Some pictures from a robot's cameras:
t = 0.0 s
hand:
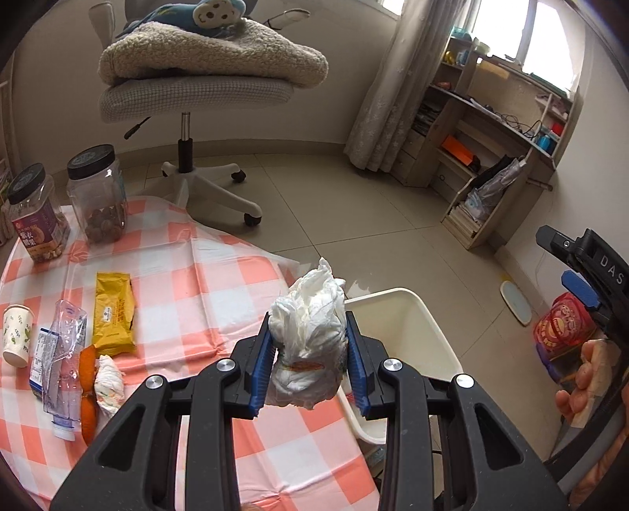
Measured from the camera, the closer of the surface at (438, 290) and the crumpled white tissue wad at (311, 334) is the crumpled white tissue wad at (311, 334).
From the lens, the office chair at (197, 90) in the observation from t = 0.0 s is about 340 millimeters away.
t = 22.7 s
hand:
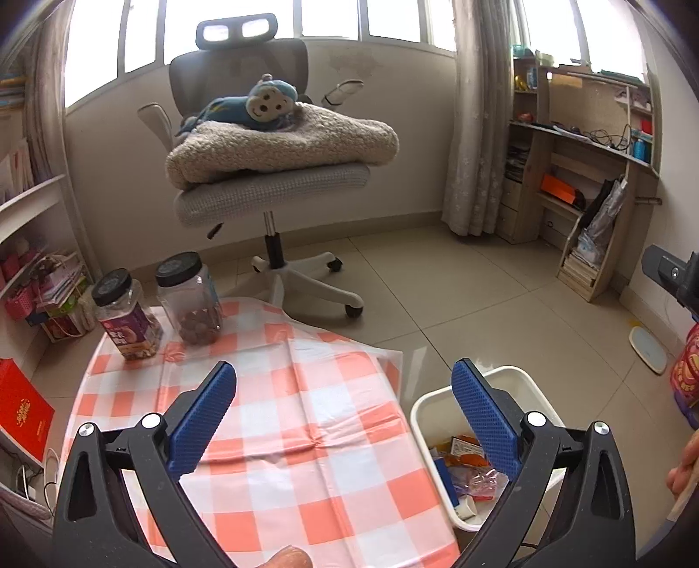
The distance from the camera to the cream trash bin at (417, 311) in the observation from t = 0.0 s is 420 millimeters.
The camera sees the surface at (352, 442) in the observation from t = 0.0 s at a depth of 232 millimeters.
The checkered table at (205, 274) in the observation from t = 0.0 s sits 346 millimeters from the camera.
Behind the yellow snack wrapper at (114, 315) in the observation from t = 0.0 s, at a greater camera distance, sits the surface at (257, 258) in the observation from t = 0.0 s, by 153 millimeters.
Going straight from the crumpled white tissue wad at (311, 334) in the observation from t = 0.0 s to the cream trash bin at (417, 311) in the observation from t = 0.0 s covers 392 millimeters.
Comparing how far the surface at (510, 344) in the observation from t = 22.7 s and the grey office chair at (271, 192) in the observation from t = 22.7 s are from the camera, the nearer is the grey office chair at (271, 192) in the observation from t = 22.7 s.
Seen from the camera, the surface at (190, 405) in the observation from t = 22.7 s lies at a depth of 77 millimeters.
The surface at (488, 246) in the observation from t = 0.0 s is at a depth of 1282 millimeters.
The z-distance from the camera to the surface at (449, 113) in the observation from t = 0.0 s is 1123 millimeters.
